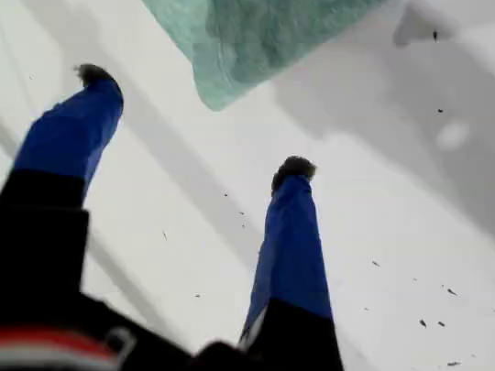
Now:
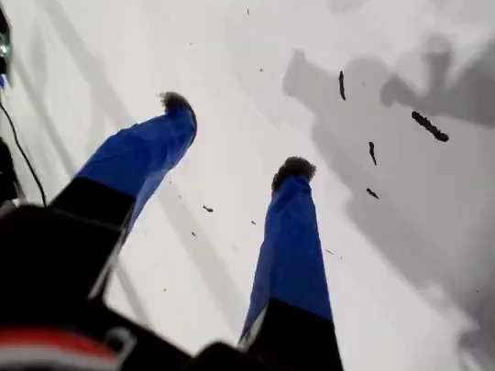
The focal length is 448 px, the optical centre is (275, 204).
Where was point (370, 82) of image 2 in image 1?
out of view
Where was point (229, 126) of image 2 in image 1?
[397, 190]
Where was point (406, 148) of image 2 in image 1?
out of view
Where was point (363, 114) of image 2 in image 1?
out of view
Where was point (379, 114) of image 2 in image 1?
out of view
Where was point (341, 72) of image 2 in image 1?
out of view
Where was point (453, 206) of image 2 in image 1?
out of view
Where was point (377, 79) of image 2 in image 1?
out of view
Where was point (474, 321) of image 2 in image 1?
out of view
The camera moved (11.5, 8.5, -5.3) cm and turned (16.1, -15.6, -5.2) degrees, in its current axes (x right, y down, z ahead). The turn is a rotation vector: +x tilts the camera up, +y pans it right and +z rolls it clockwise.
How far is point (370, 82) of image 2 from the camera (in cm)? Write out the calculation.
Match in image 1: out of view, so can't triangulate
Depth ~ 14.8 cm
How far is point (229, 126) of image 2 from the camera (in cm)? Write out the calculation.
Match in image 1: (397, 190)
Lens distortion: small
Without the rotation = (397, 190) rotated by (-16.1, 15.6, 5.2) degrees = (546, 345)
Parallax in x = 546 - 229 = 317 px
Pixels from centre = 546 - 275 = 271 px
Depth = (focal length * move right - pixels from centre * move ahead) / parallax = (448 * 11.5 - 271 * (-5.3)) / 317 = (5152 - (-1436.3)) / 317 = 6588.3 / 317 = 20.8 cm
